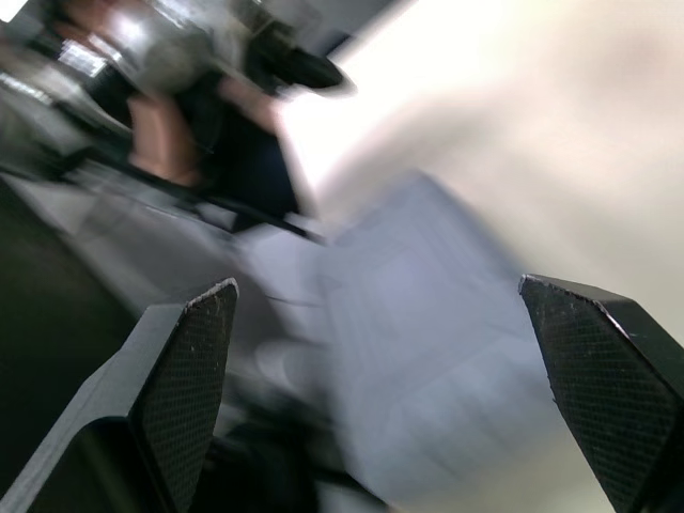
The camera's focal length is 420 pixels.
Prompt: What's the straight distance from the spot at (594, 314) over to the spot at (187, 376)? In inches, please. Just the number.
Response: 2.8

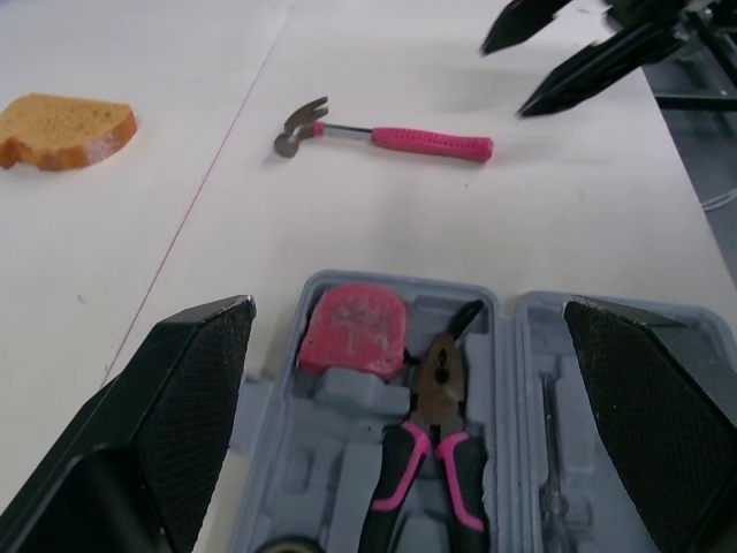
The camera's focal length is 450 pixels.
Prompt: What's the straight distance from the pink tape measure at (352, 327) over to the spot at (280, 431)? In inches, please. Just the number.
Response: 2.7

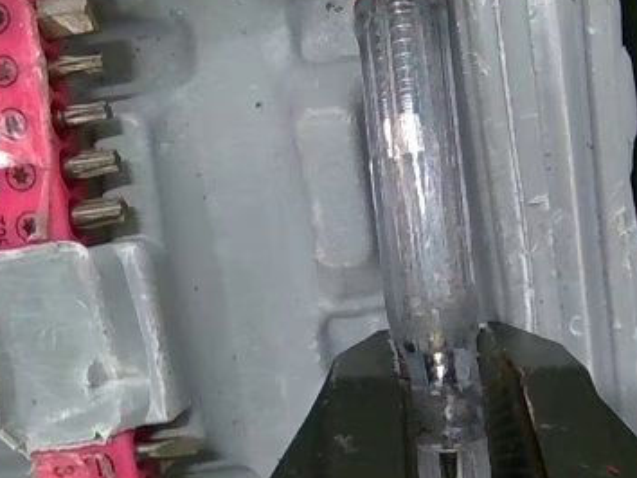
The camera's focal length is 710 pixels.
Prompt: What's the straight distance from the spot at (322, 128) over to the spot at (60, 169)? In inches, please. Just the number.
Response: 1.6

